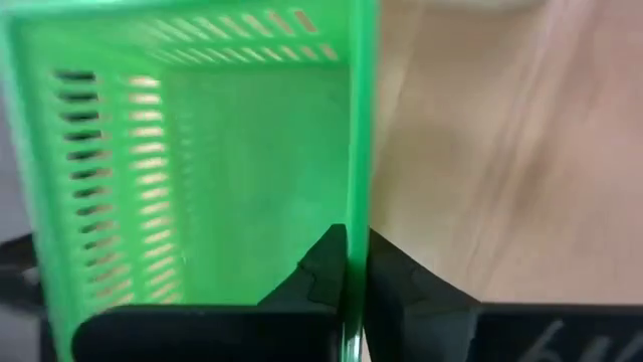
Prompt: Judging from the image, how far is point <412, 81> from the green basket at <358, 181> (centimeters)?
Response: approx. 8.7cm

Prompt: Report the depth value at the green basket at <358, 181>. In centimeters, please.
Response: approx. 8.0cm

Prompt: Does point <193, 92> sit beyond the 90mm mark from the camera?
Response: yes

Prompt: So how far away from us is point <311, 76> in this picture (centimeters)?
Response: approx. 15.4cm

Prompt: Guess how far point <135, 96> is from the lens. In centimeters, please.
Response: approx. 16.0cm

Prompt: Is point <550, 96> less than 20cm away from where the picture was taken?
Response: yes

